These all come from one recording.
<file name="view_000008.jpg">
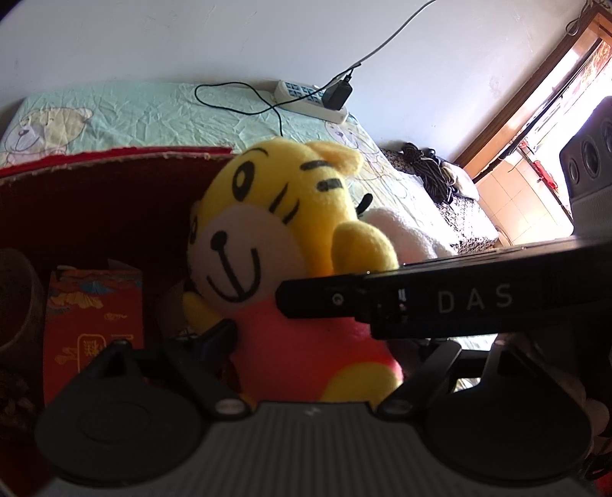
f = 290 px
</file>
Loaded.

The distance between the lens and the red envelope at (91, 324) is 14.5 centimeters.
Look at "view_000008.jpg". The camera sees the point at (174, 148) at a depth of 16.1 centimeters.
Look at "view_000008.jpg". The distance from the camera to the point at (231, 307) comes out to 14.2 centimeters.
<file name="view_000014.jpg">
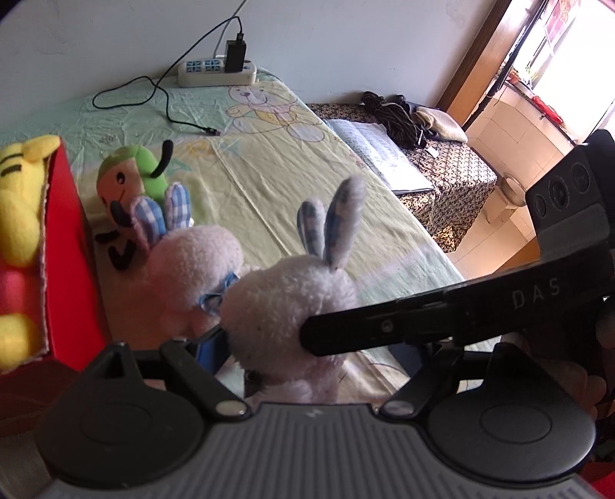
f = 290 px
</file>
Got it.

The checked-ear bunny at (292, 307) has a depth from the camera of 11.8 centimeters.
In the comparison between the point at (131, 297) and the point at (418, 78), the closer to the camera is the point at (131, 297).
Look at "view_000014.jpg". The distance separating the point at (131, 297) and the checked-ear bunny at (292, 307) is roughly 20.1 centimeters.
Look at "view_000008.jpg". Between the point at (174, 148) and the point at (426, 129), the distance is 108.4 centimeters.
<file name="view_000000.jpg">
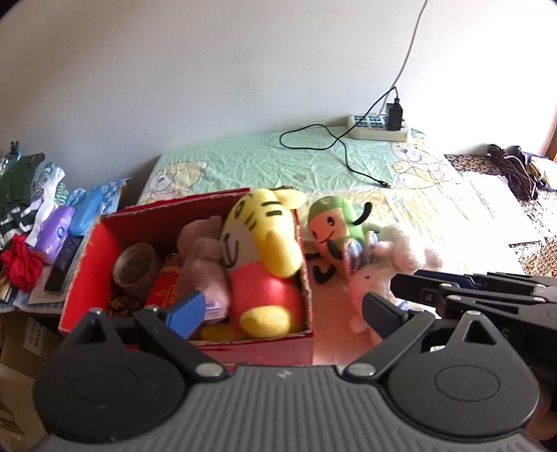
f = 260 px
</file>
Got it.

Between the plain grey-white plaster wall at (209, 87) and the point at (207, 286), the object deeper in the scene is the plain grey-white plaster wall at (209, 87).
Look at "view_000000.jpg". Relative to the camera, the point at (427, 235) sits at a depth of 41.4 centimeters.
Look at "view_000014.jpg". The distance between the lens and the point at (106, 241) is 24.6 centimeters.
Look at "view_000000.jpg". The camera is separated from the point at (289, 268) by 23.3 centimeters.
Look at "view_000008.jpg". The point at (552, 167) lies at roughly 178.3 centimeters from the camera.
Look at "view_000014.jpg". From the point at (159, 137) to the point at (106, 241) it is 20.3 centimeters.
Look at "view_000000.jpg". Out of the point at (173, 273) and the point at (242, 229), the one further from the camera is the point at (173, 273).
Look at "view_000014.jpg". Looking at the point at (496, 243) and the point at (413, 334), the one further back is the point at (496, 243).
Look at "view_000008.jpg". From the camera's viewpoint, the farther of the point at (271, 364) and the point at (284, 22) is the point at (284, 22).
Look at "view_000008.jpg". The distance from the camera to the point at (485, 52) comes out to 69.2 centimeters.
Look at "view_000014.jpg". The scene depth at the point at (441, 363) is 8.1 centimeters.
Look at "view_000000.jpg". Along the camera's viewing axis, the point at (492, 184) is 65.1 centimeters out.
